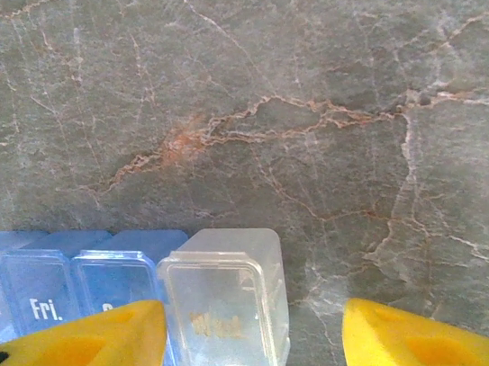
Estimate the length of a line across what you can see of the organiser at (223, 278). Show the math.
Physical span ≈ 3.3 cm
Edges: (169, 319), (288, 305)
Span in pixels = √((288 − 169)² + (319 − 305)²) = 120 px
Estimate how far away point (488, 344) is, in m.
0.07
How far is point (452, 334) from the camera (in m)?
0.07
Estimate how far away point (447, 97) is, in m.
0.08
